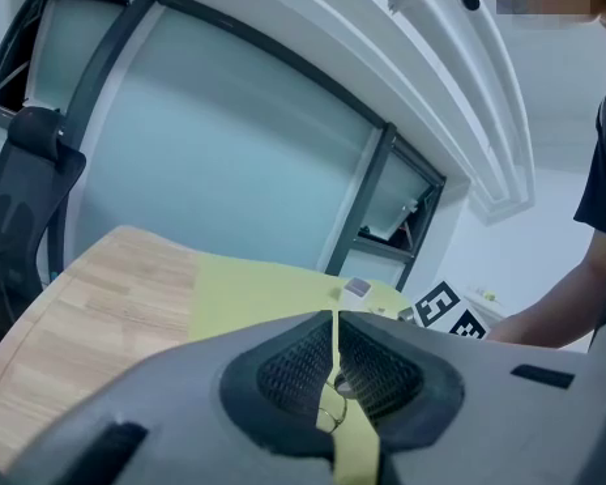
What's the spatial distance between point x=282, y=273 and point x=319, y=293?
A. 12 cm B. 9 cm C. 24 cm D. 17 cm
D
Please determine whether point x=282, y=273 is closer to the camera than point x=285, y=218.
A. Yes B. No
A
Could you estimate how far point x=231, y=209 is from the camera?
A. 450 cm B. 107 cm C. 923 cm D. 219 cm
B
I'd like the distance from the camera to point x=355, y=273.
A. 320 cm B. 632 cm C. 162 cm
C
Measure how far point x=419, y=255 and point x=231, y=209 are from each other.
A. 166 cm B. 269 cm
A
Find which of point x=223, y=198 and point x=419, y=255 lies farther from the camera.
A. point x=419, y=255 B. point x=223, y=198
A
